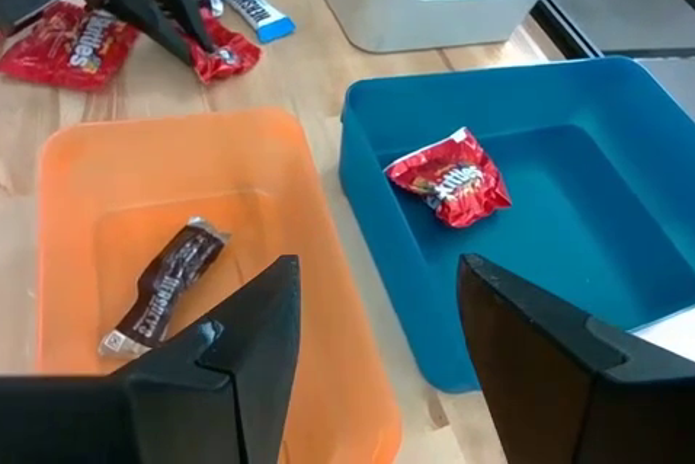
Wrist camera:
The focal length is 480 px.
relative to the dark candy at [167, 290], is the red candy at [450, 179] left or right in the picture?
Options: right | left
right
Which way in the image, up or down, should the robot move the dark candy at [167, 290] to put it at the red candy at [450, 179]?
Options: up | down
up
